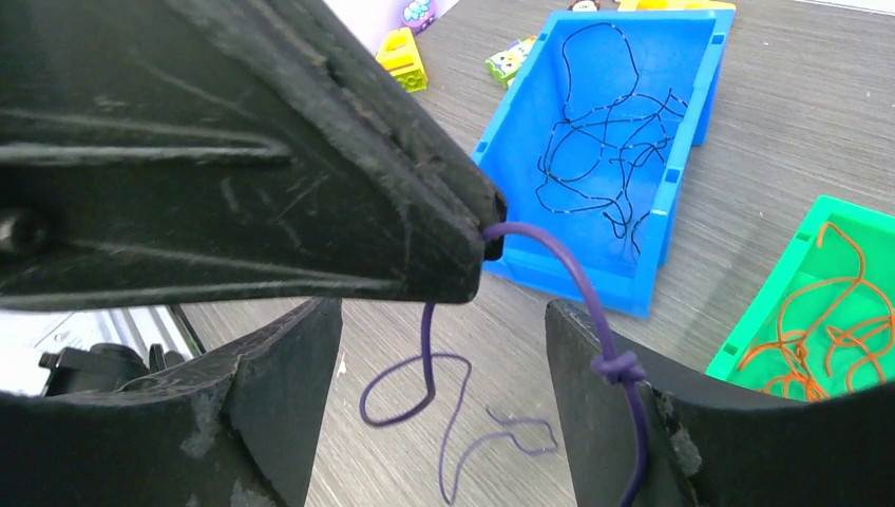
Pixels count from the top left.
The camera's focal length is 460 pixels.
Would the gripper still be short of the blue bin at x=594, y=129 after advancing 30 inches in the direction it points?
No
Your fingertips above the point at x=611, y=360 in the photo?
Yes
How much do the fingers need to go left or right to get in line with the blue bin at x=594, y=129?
6.0 inches to the right
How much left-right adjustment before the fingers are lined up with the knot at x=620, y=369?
1.4 inches to the right
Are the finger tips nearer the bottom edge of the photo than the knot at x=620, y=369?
No
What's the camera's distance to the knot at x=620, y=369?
3.4 inches
